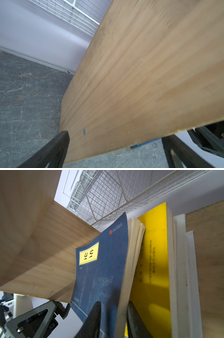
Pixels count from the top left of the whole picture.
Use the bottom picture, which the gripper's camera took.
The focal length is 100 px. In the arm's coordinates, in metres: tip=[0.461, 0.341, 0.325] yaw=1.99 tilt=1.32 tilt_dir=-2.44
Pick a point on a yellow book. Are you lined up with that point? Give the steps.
Yellow book: pixel (155, 258)
Where the gripper would land if lowered vertically: (111, 306)
Error right in the image ≈ 0.052 m
Error up in the image ≈ 0.029 m
Image right, in the arm's axes = (cos(yaw), sin(yaw)) = (cos(1.99), sin(1.99)) = (-0.407, 0.913)
Image up, in the arm's axes = (-sin(yaw), cos(yaw)) = (-0.913, -0.407)
Move = error right × image right + error up × image up = 0.052 × (-0.407, 0.913) + 0.029 × (-0.913, -0.407) = (-0.048, 0.036) m
Goal = tip + move = (0.461, 0.341) + (-0.048, 0.036) = (0.413, 0.377) m
Length of the move = √((-0.048)² + 0.036²) = 0.060 m
Lined up (within 0.02 m)? 0.060 ≥ 0.02, so no
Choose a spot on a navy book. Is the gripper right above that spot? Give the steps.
Navy book: pixel (102, 273)
Where the gripper would land if lowered vertically: (111, 306)
Error right in the image ≈ -0.009 m
Error up in the image ≈ 0.036 m
Image right, in the arm's axes = (cos(yaw), sin(yaw)) = (cos(1.99), sin(1.99)) = (-0.407, 0.913)
Image up, in the arm's axes = (-sin(yaw), cos(yaw)) = (-0.913, -0.407)
Move = error right × image right + error up × image up = -0.009 × (-0.407, 0.913) + 0.036 × (-0.913, -0.407) = (-0.029, -0.023) m
Goal = tip + move = (0.461, 0.341) + (-0.029, -0.023) = (0.432, 0.318) m
Length of the move = √((-0.029)² + (-0.023)²) = 0.037 m
Lined up (within 0.02 m)? 0.037 ≥ 0.02, so no
